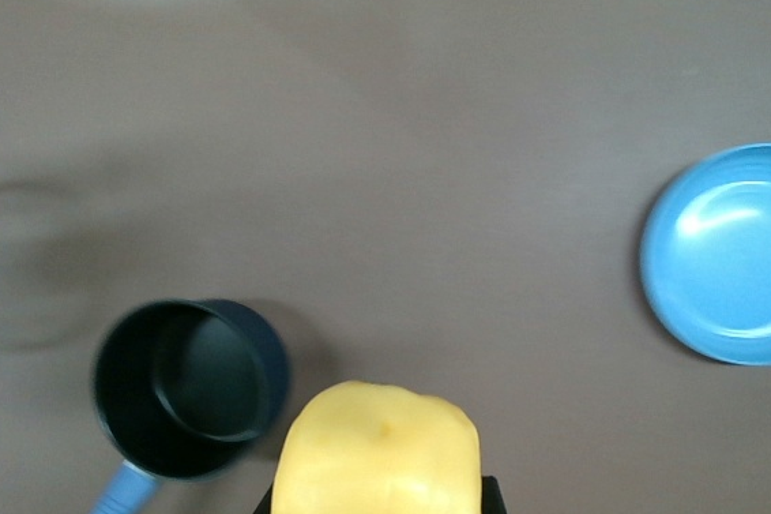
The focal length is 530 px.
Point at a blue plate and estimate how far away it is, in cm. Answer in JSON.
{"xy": [748, 242], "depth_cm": 48.1}
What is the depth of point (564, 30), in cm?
48.9
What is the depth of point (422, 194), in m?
0.517
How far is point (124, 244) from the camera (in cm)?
55.9
